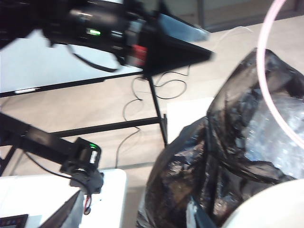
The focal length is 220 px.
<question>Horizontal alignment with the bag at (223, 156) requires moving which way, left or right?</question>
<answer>In the photo, the bag at (223, 156) is found to the right of the gripper.</answer>
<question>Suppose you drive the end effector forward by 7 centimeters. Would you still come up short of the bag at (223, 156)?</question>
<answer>yep</answer>
